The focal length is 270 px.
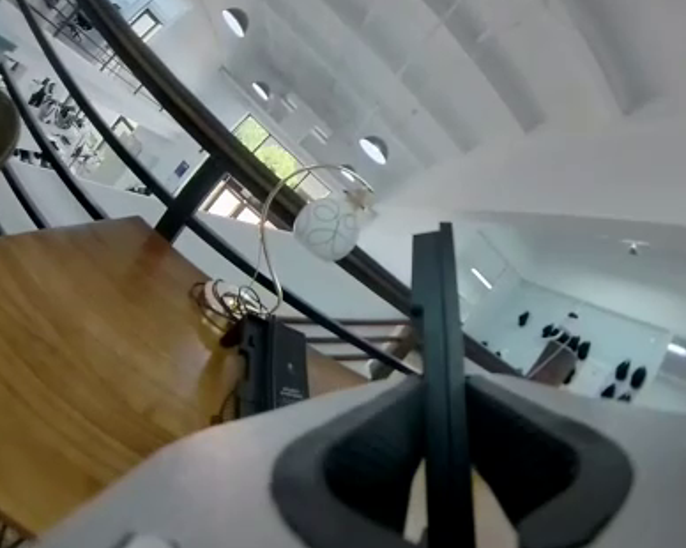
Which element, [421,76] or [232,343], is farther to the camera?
[421,76]

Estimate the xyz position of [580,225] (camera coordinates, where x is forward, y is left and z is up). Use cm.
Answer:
(151.5, -182.0, 36.0)

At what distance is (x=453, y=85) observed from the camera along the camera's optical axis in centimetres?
316.7

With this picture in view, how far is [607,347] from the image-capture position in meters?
2.127

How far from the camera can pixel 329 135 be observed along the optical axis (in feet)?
20.421

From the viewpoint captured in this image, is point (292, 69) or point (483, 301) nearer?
point (483, 301)

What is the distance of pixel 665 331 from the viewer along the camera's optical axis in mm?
1535

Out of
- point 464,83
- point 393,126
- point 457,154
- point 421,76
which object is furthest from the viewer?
point 393,126

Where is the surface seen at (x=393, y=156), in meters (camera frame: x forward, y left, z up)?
(5.592, -1.020, 2.633)

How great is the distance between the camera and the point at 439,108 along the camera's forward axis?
3.807 metres

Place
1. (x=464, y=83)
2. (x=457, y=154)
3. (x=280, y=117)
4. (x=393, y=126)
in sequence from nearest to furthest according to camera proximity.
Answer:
(x=464, y=83) → (x=457, y=154) → (x=393, y=126) → (x=280, y=117)

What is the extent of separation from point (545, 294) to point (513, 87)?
123.47 inches

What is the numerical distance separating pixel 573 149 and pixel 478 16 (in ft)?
6.322

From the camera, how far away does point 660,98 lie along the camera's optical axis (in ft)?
3.180

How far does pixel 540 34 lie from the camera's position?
155.8 centimetres

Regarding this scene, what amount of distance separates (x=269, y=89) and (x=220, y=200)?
2893 mm

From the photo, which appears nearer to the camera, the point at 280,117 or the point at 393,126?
the point at 393,126

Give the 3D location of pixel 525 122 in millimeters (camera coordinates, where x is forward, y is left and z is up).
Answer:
(2653, -2324, 2055)

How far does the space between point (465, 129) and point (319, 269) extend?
3.588 m

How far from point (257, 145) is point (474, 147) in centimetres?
523.9

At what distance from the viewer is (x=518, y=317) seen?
3.605 metres

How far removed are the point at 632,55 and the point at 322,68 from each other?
5408 millimetres

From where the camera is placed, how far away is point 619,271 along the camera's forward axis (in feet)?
7.389
